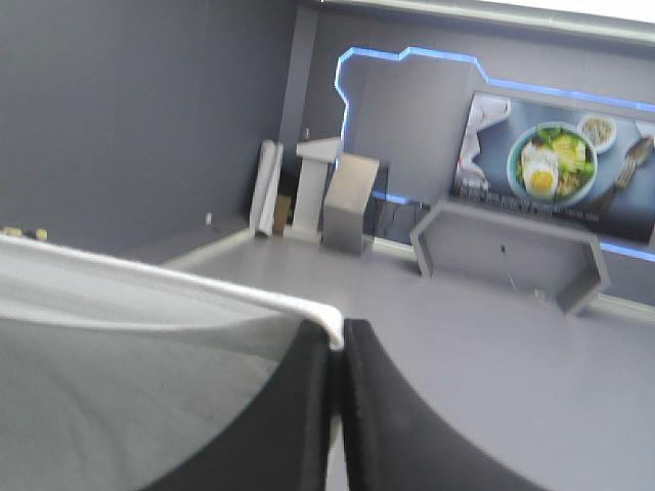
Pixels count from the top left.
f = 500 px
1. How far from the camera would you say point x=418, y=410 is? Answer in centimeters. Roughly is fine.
8 cm
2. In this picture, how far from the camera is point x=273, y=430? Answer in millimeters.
74 mm
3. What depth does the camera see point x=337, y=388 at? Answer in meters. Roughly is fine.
0.11 m
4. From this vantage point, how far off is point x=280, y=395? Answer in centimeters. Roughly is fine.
8 cm
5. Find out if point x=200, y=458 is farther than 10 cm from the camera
No
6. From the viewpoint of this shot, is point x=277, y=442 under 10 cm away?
Yes
